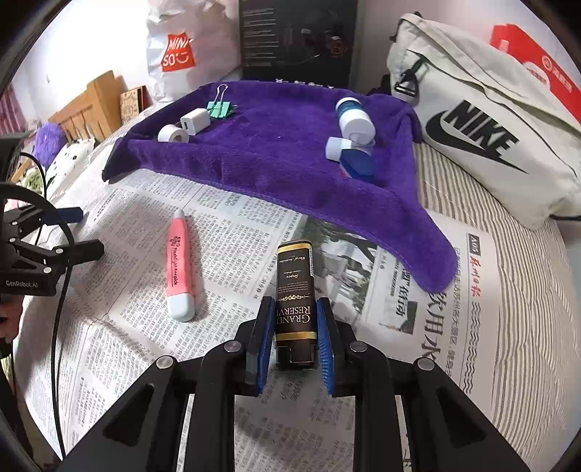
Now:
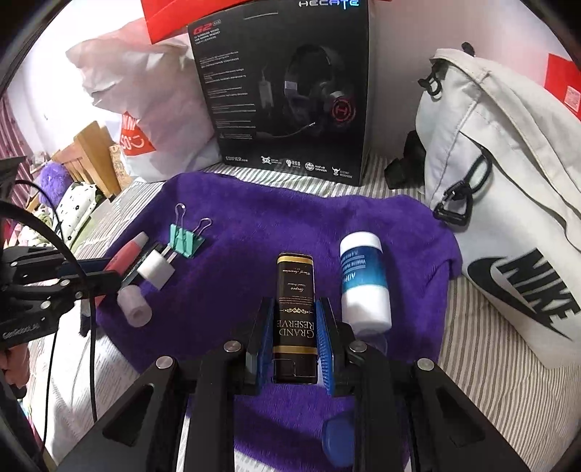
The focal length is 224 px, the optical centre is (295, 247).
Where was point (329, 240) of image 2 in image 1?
[327, 111]
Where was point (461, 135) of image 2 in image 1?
[408, 51]
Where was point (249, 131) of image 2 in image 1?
[270, 60]
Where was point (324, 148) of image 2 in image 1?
[323, 72]
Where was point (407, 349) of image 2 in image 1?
[389, 156]
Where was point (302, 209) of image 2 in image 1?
[309, 94]
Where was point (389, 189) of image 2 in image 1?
hidden
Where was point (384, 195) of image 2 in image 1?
hidden
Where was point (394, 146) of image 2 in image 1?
[373, 85]
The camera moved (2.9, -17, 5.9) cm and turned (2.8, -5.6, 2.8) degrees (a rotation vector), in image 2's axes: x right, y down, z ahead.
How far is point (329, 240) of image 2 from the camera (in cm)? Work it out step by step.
Same point in image 1: (327, 111)
Lens distortion: too large to triangulate
Depth by eye ≈ 21.0 cm
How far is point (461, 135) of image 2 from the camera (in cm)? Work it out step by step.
Same point in image 1: (408, 51)
Lens distortion: too large to triangulate
Depth by eye ≈ 11.5 cm
